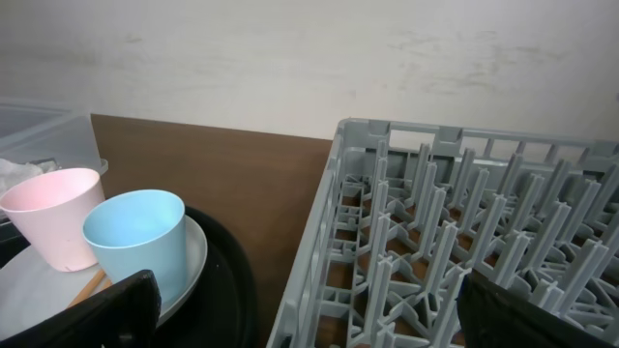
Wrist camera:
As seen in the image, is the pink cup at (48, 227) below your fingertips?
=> no
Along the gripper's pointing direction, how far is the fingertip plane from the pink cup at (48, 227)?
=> ~0.154 m
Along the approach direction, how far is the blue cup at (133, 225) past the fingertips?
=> ~0.170 m
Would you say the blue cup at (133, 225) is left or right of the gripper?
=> left
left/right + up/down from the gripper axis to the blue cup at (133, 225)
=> left 0.161 m, down 0.093 m
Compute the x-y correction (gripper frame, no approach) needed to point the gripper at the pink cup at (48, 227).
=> left 0.227 m, down 0.085 m
